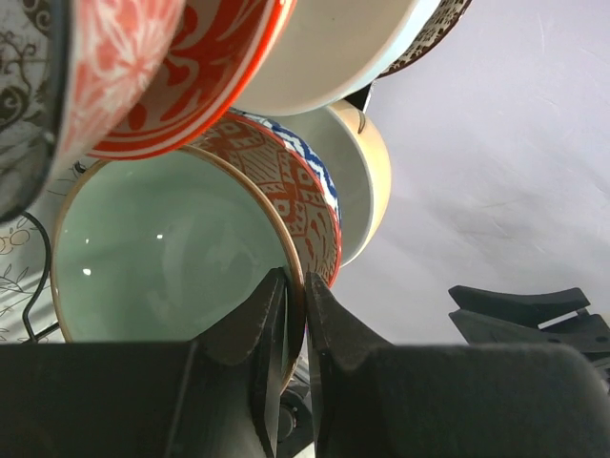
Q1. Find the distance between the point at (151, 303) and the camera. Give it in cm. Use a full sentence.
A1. Along the camera's viewing axis, the point at (151, 303) is 18.5 cm out.

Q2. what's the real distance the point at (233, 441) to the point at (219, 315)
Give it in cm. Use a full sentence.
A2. The real-world distance between the point at (233, 441) and the point at (219, 315) is approximately 13.0 cm.

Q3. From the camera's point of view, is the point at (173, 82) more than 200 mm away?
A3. no

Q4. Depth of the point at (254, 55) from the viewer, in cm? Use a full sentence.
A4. The camera sees the point at (254, 55) at a depth of 6.5 cm.

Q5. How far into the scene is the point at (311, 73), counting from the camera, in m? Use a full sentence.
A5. The depth of the point at (311, 73) is 0.112 m.

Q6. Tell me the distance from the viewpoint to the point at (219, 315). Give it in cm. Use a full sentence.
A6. From the viewpoint of this photo, the point at (219, 315) is 18.1 cm away.

